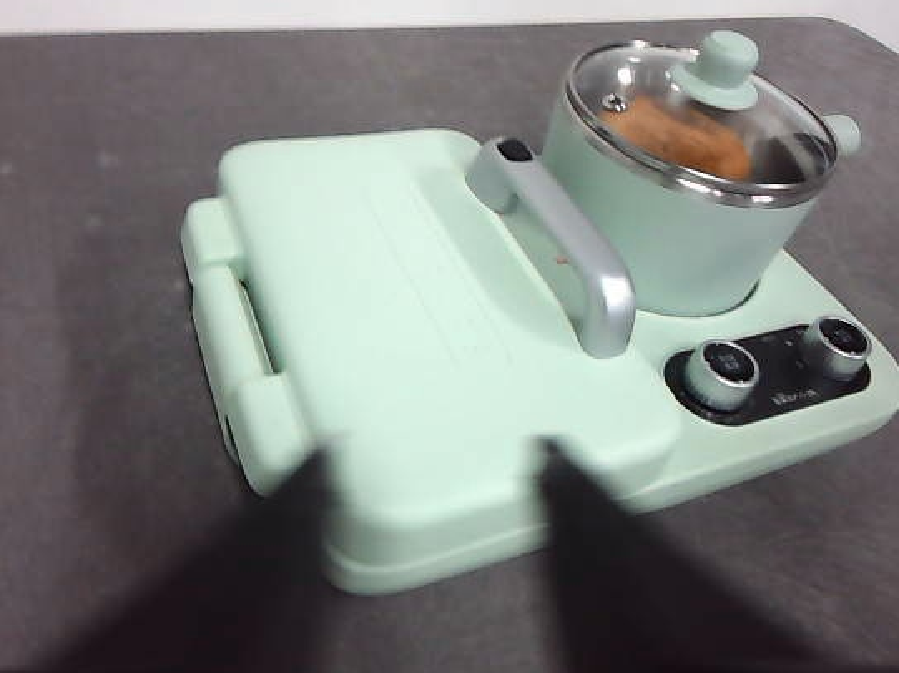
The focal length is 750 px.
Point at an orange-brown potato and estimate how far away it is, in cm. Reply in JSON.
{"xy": [688, 137], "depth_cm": 42.1}
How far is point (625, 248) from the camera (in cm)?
41.1
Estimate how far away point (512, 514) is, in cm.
30.3
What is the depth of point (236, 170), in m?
0.410
